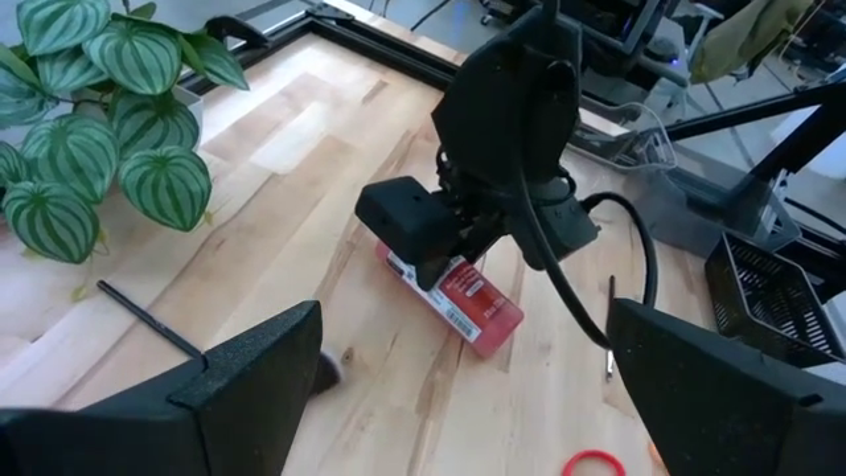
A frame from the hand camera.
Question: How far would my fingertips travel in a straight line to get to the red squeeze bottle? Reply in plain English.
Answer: The separation between the fingertips and the red squeeze bottle measures 23.3 cm.

